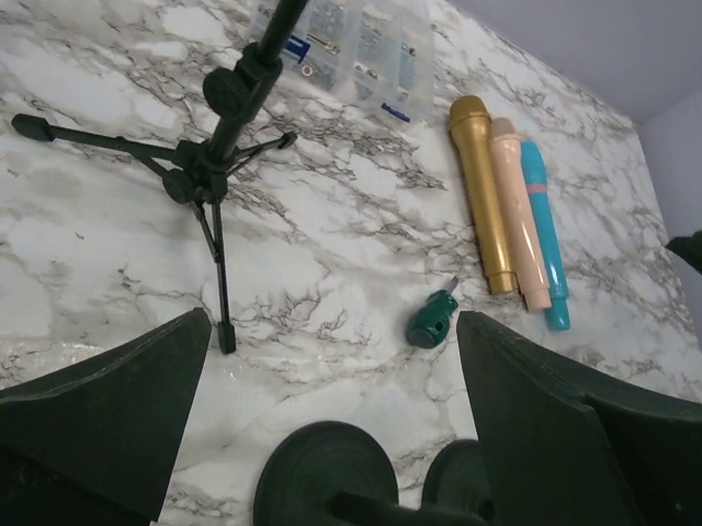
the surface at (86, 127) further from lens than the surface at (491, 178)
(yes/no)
No.

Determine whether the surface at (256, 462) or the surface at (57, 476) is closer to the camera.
The surface at (57, 476).

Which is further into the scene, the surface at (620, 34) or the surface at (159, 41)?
The surface at (620, 34).

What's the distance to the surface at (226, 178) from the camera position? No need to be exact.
27 cm.

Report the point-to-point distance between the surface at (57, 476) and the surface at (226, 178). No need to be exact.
22 cm.

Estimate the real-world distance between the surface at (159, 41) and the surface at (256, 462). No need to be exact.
34 cm.

